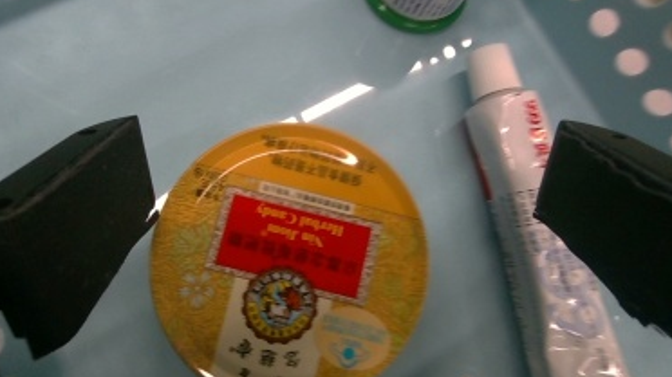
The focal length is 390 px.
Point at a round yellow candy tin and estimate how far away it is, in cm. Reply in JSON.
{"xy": [289, 253], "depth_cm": 9.6}
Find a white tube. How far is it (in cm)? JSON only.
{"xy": [569, 338], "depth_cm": 10.5}
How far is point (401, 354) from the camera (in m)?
0.117
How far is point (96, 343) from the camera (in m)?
0.110
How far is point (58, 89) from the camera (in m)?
0.125
